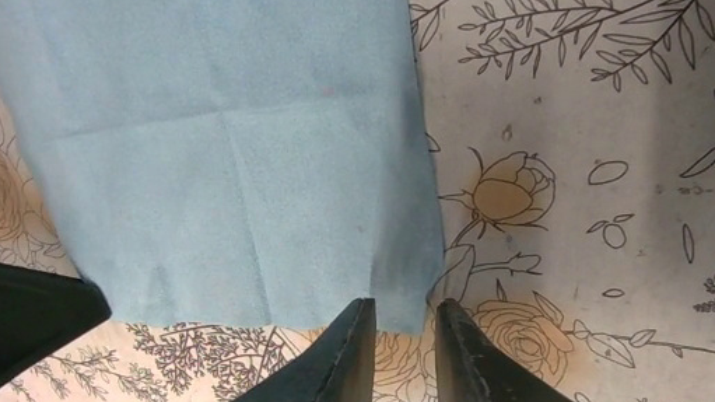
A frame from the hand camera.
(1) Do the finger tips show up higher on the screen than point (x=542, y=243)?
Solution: No.
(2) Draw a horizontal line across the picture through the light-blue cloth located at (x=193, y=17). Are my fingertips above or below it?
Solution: The fingertips appear below the light-blue cloth located at (x=193, y=17) in the picture.
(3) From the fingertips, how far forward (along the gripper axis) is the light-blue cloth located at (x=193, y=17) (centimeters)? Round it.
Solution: It's 6 centimeters.
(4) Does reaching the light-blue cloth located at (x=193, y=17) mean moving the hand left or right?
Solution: Left for the light-blue cloth located at (x=193, y=17).
